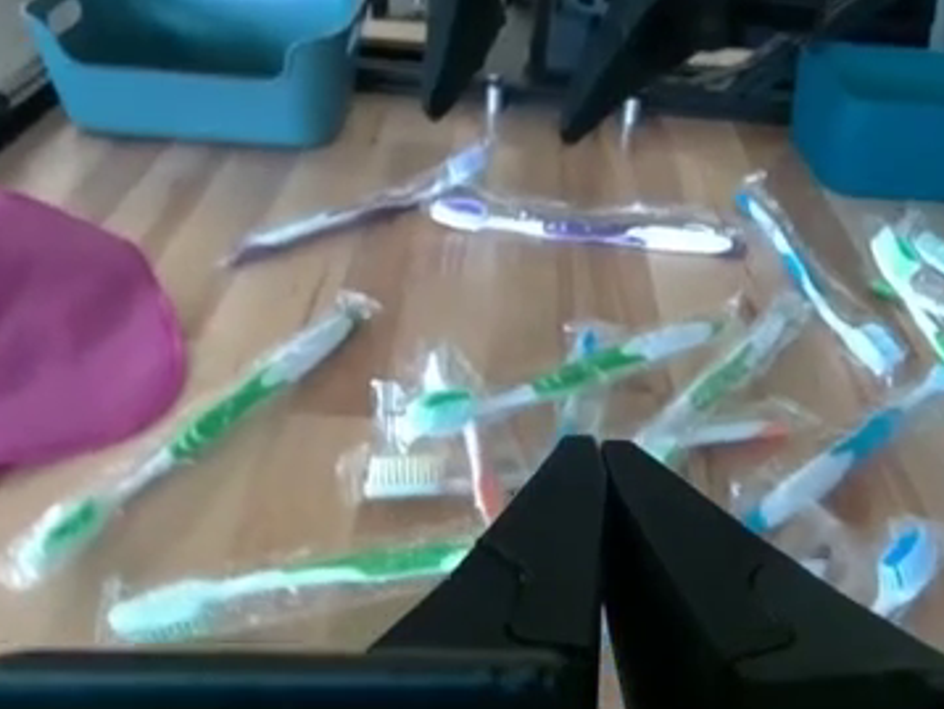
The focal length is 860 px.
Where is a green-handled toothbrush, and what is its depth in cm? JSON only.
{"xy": [72, 523], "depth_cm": 30.3}
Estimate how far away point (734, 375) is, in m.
0.399
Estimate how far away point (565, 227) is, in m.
0.513
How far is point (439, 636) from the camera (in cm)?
6.1
